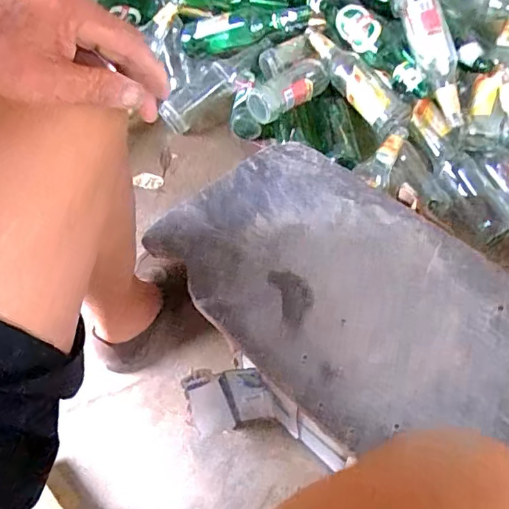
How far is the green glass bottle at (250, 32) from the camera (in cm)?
103.9
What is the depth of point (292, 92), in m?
0.956
